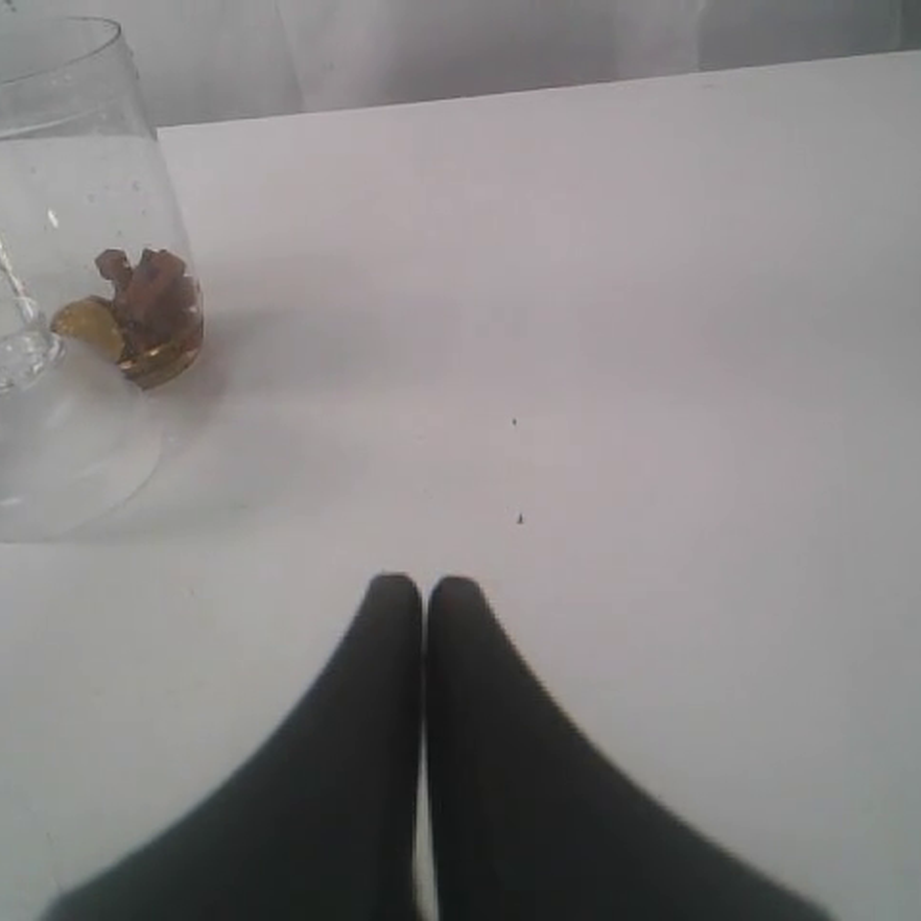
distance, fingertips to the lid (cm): 29.6
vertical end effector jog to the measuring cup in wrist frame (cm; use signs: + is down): -3.2
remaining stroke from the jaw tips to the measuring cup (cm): 29.9
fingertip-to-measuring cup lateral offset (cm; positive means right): -14.5
